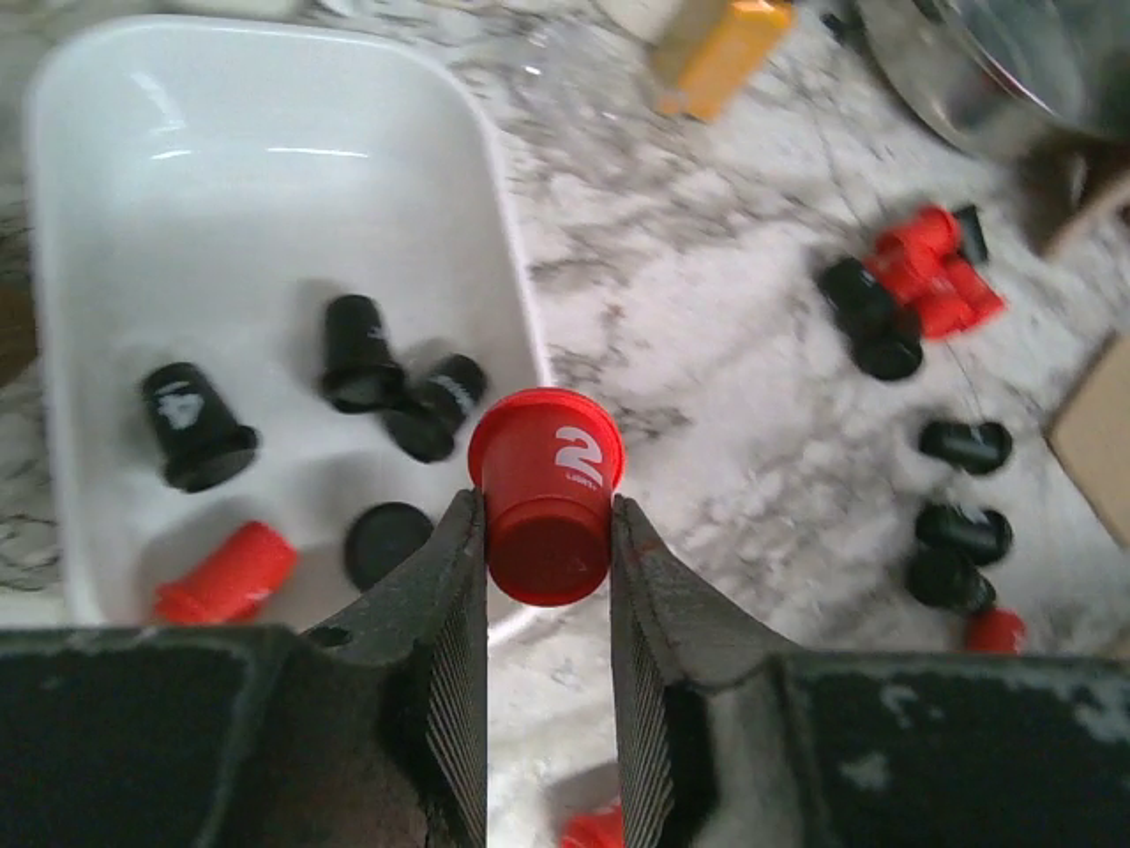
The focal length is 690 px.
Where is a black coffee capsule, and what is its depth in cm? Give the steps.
Location: (205, 446)
Edges: (183, 362), (218, 482)
Apparent size = sqrt((218 - 183)^2 + (482 - 362)^2) = 125 px
Physical size ≈ 4.7 cm
Depth = focal length * physical size / apparent size = 690 * 4.7 / 125 = 25.9 cm
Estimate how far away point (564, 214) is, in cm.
37.1
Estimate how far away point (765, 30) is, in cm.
35.8
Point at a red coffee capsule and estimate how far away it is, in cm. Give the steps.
Location: (548, 449)
Edges: (486, 497), (610, 497)
Apparent size = 610 - 486 = 124 px
Physical size ≈ 2.4 cm
Depth = focal length * physical size / apparent size = 690 * 2.4 / 124 = 13.4 cm
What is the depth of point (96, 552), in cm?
20.6
